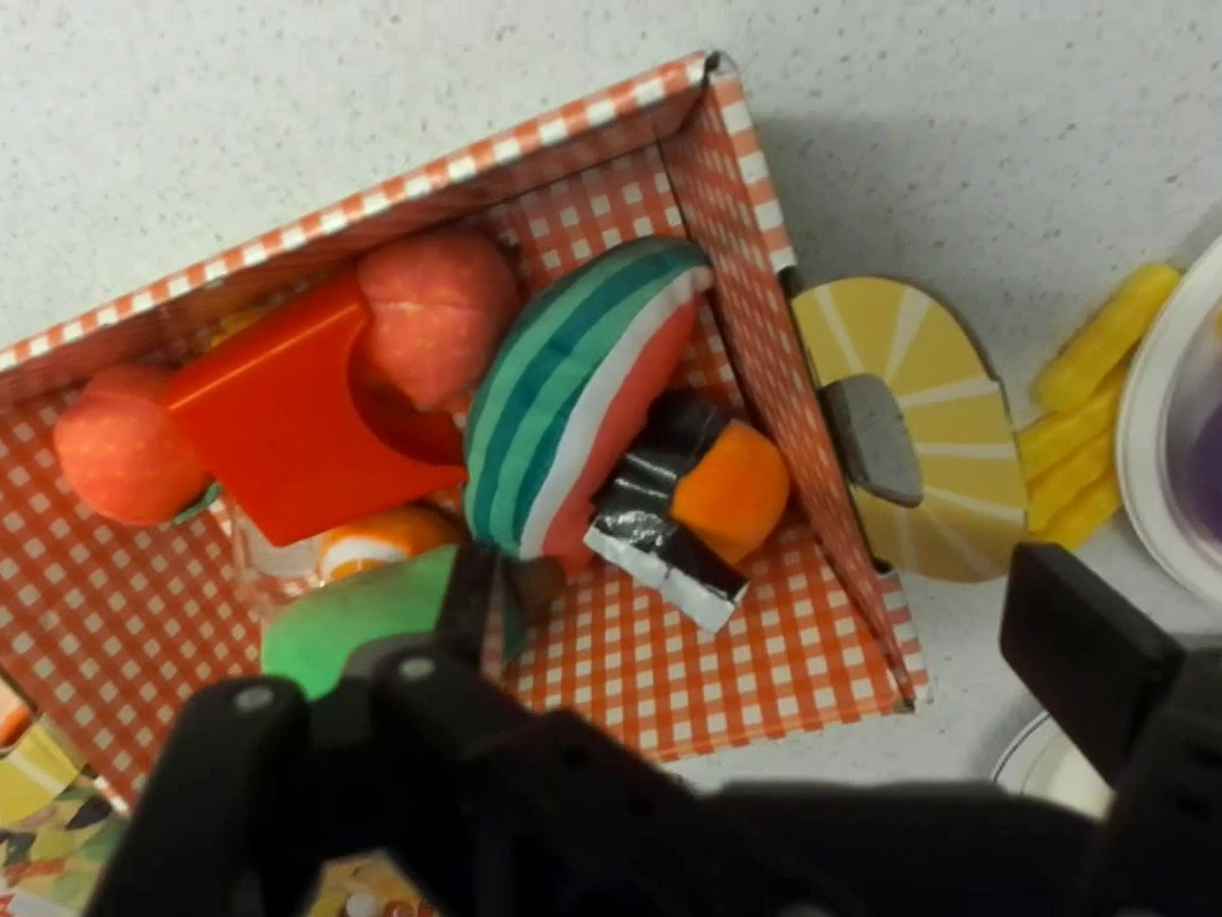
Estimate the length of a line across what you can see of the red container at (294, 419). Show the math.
Real span ~ 6.8 cm
Edge pixels: (252, 327), (370, 515)
Apparent span = sqrt((370 - 252)**2 + (515 - 327)**2) = 222 px
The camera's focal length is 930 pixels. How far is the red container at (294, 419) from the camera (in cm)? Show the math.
Distance = focal length * real span / apparent span = 930 * 6.8 / 222 = 28.5 cm
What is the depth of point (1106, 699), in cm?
12.9
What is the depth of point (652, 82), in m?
0.185
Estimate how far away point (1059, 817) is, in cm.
9.4
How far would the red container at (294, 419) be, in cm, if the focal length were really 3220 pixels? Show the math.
Distance = focal length * real span / apparent span = 3220 * 6.8 / 222 = 98.6 cm
